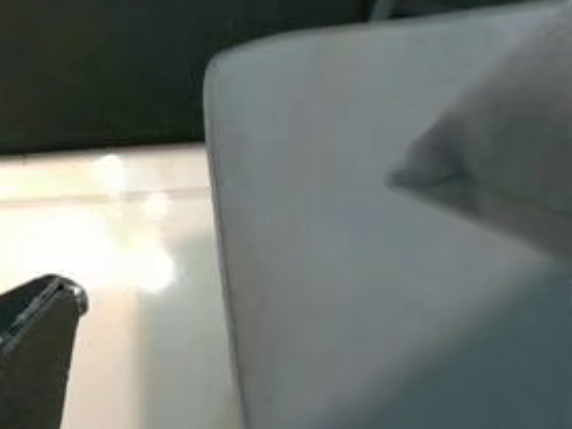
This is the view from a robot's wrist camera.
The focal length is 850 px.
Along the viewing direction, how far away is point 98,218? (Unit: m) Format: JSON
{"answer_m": 1.028}
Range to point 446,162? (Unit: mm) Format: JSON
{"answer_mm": 320}
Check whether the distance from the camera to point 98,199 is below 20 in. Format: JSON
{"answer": false}
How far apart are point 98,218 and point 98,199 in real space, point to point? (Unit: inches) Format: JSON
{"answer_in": 1.1}
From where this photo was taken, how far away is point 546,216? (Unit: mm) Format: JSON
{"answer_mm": 280}
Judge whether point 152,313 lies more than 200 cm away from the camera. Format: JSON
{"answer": false}
